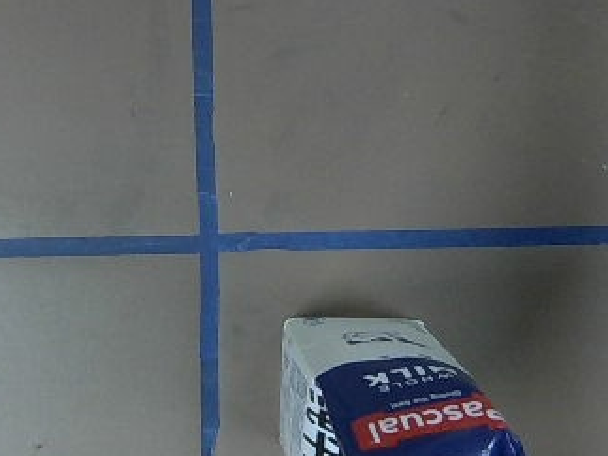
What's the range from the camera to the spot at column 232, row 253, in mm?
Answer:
458 millimeters.
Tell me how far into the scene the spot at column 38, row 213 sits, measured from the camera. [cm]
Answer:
It's 44.4 centimeters away.
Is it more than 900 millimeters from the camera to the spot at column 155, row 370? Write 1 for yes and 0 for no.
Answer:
0
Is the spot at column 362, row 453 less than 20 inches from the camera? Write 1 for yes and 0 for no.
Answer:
1
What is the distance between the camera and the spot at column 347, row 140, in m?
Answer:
Somewhere near 0.455 meters.
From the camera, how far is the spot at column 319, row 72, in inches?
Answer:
17.6 inches or so.
